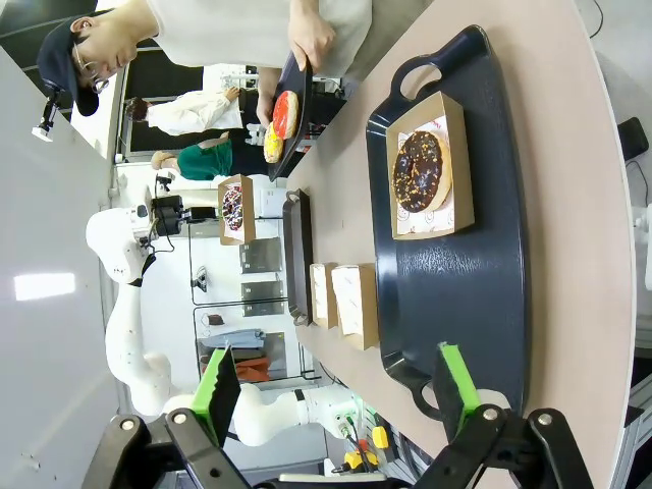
Query: Camera distance of the large black tray near (479,295)?
Result: roughly 0.35 metres
Query: When you look at this photo, can you tell me which of the two, pixel (218,474) or pixel (224,306), is positioned farther away from the camera that took it?
Result: pixel (224,306)
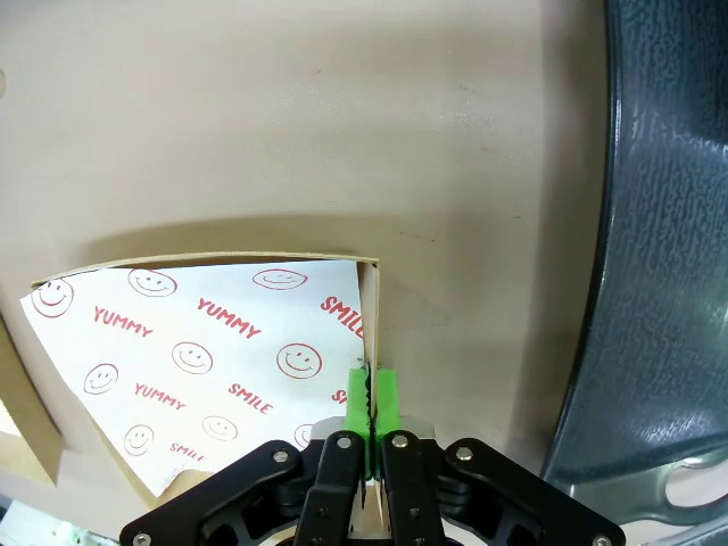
Query: Camera distance of pixel (122,66)?
Result: roughly 0.11 metres
Query: When you look at this photo, can you tell me which of the two, the cardboard box near (371,308) or pixel (438,447), is positioned farther away from the camera that took it?
Result: the cardboard box near (371,308)
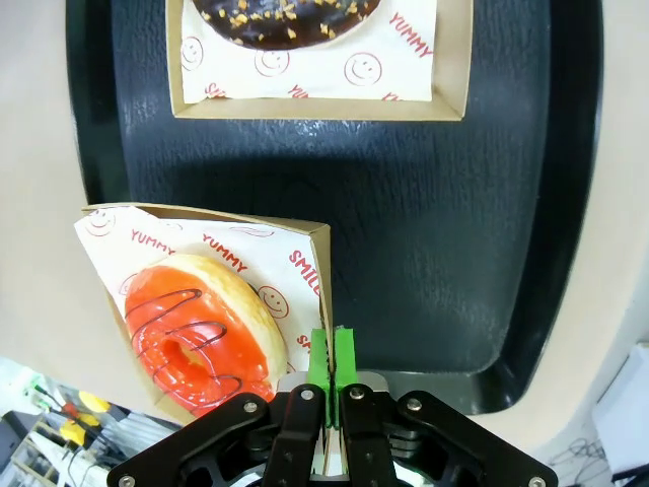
Query: Camera distance of the black tray near (456,254)?
Result: roughly 0.20 metres
Query: When you look at this photo, can you tell me which of the two, the box wall near (322,294) or pixel (491,143), is positioned farther away from the camera that took it?
Result: pixel (491,143)
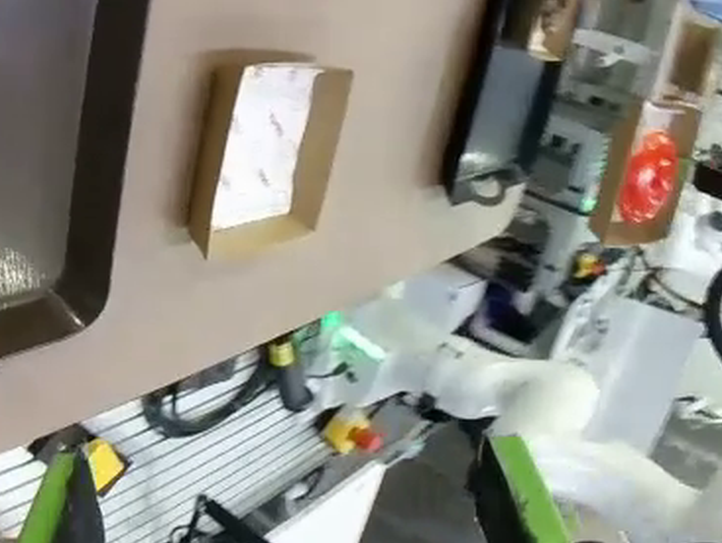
Query: Camera distance of pixel (158,229)?
Result: roughly 0.49 metres
Query: When you look at this photo, can you tell me which of the two, pixel (398,498) or pixel (349,209), is positioned farther away from the camera that took it?
Result: pixel (398,498)
